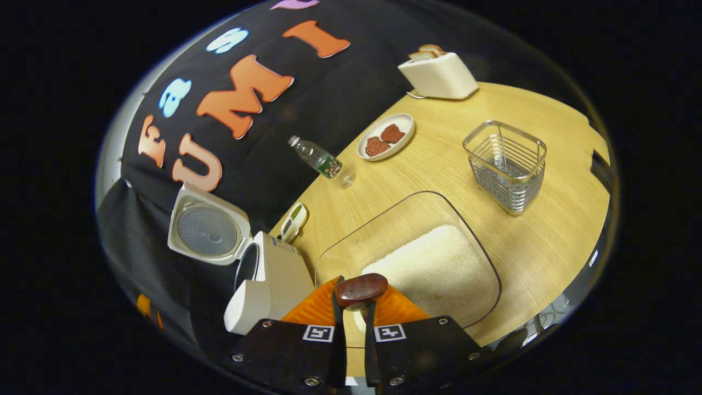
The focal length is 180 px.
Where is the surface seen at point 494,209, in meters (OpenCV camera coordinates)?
(0.201, 0.013, 0.190)

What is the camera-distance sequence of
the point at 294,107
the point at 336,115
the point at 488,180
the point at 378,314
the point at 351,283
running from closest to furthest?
the point at 378,314
the point at 351,283
the point at 488,180
the point at 294,107
the point at 336,115

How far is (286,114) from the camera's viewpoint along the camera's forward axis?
0.591 m

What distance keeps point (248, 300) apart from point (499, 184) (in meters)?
0.371

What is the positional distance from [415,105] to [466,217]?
19.59 inches

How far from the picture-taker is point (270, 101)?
0.533 m

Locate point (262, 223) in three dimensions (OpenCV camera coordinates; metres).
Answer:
(-0.516, 0.142, 0.904)

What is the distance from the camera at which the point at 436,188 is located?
0.289 metres

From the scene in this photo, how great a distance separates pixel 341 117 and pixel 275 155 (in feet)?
1.124

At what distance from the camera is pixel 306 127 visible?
650 millimetres

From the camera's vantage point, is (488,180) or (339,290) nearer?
(339,290)

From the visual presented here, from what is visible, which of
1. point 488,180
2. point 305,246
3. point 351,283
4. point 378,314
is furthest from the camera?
point 305,246

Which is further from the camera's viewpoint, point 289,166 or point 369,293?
point 289,166

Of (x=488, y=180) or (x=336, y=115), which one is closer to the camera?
(x=488, y=180)

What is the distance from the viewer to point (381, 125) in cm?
53.9

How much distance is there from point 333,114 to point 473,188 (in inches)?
24.47

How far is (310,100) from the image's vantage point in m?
0.576

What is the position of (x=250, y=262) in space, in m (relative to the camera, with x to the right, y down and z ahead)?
(-0.232, 0.157, 0.325)

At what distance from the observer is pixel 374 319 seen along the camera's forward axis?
0.078 metres

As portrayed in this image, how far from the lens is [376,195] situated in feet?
1.323

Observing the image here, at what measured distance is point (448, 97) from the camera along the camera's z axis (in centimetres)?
35.4

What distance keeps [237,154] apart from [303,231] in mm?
496

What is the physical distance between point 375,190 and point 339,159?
0.329m
